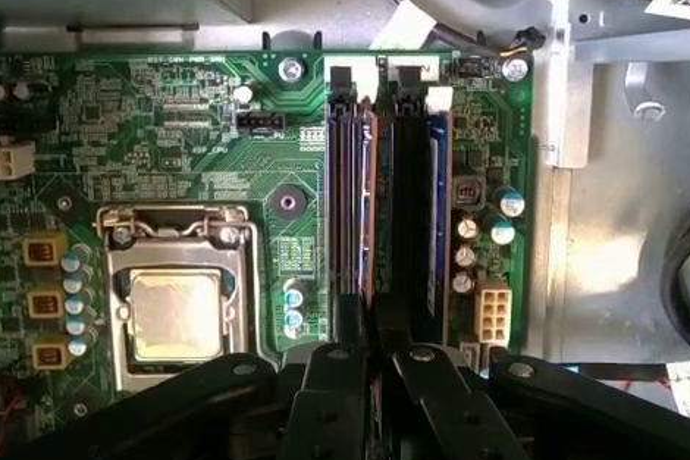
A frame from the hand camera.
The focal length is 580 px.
0.7 inches wide hole, the square silver processor seen at [178, 321] pass or not
=> No.
